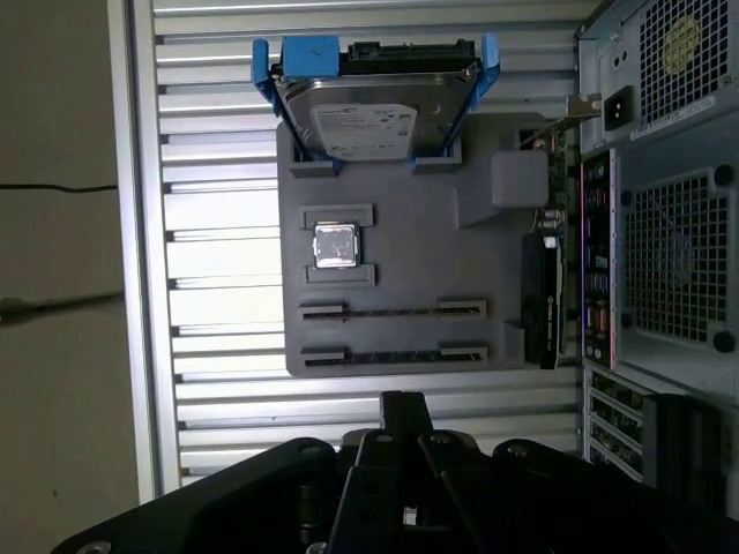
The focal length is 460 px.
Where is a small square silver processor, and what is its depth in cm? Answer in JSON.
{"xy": [336, 245], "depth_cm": 35.5}
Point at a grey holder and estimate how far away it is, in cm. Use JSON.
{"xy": [404, 247], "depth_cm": 36.6}
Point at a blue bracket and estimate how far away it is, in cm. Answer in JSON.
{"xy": [261, 62], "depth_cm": 20.8}
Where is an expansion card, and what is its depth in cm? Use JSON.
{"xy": [543, 300], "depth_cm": 30.2}
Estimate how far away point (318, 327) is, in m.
0.365
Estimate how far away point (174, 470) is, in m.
0.381
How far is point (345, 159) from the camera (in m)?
0.352
